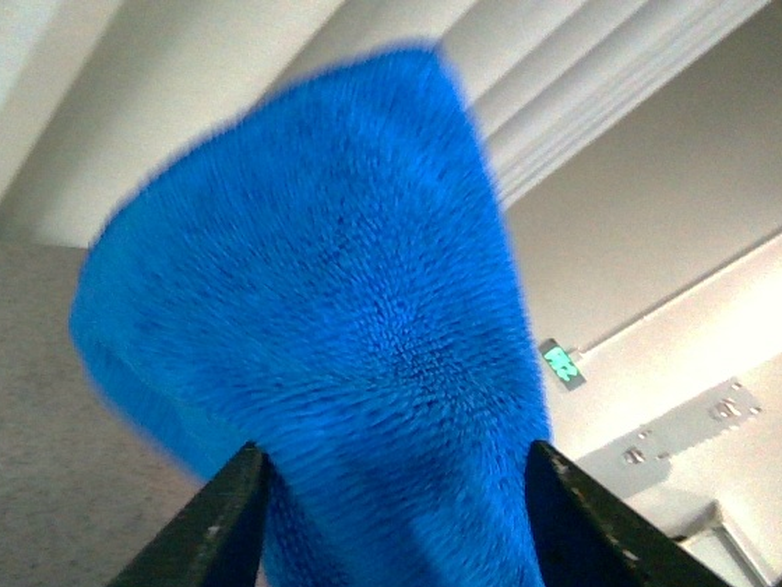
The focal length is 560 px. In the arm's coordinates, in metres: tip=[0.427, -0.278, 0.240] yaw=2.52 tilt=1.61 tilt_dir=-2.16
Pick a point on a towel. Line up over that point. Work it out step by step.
Towel: pixel (302, 292)
Where the gripper would land: (389, 461)
Gap right in the picture ≈ -0.027 m
Gap up in the picture ≈ 0.025 m
Picture right, in the arm's axes = (cos(yaw), sin(yaw)) = (cos(2.52), sin(2.52)) = (-0.813, 0.582)
Picture up, in the arm's axes = (-sin(yaw), cos(yaw)) = (-0.582, -0.813)
Move = gap right * picture right + gap up * picture up = -0.027 * (-0.813, 0.582) + 0.025 * (-0.582, -0.813) = (0.007, -0.036) m
New position = tip + move = (0.427, -0.278) + (0.007, -0.036) = (0.434, -0.314) m
Distance to move = sqrt(0.007^2 + (-0.036)^2) = 0.037 m
Lined up before the move (within 0.02 m)? 0.037 >= 0.02, so no
